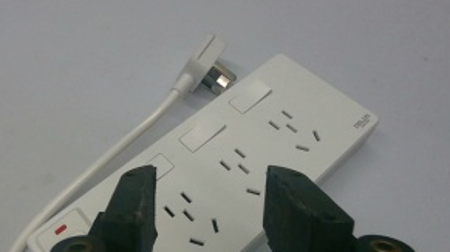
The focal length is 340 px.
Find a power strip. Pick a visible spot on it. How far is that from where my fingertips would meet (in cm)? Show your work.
Where the fingertips would meet: at (206, 192), depth ≈ 11.2 cm
Power strip: at (282, 122), depth ≈ 21.6 cm
Ahead = object depth - fingertip depth = 21.6 - 11.2 = 10.4 cm
Right of the fingertips ≈ 5.7 cm
Down from the fingertips ≈ -3.9 cm
Distance = √(ahead² + right² + down²) = √(10.4² + 5.7² + (-3.9)²) = 12.5 cm
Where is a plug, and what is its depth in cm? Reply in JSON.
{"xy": [204, 71], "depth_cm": 23.6}
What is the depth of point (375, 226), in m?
0.205
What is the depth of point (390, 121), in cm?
24.3
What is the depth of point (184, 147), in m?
0.210
